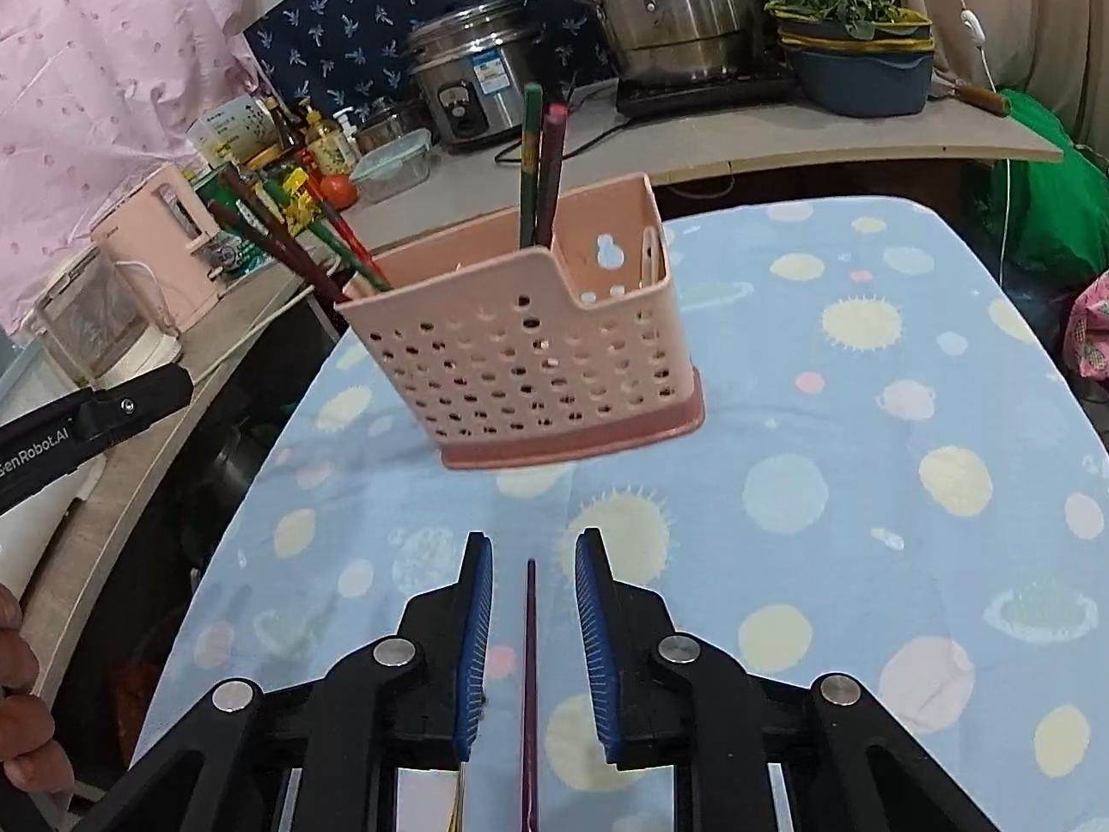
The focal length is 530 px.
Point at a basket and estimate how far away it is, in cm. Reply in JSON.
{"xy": [520, 355], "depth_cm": 29.0}
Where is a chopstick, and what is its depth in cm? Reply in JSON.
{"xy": [553, 130], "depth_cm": 18.9}
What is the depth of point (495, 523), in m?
0.33
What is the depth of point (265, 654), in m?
0.31
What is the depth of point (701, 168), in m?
0.54
